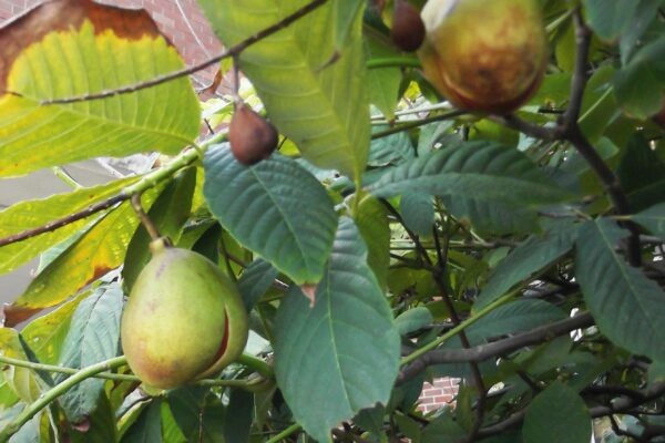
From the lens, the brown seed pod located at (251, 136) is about 0.400 meters away.
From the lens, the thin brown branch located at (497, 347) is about 0.573 meters away.
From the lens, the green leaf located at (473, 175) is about 0.477 meters away.
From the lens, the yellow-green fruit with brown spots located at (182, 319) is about 0.445 meters away.
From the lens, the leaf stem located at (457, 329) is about 0.567 meters away.
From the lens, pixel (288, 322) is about 0.482 meters away.
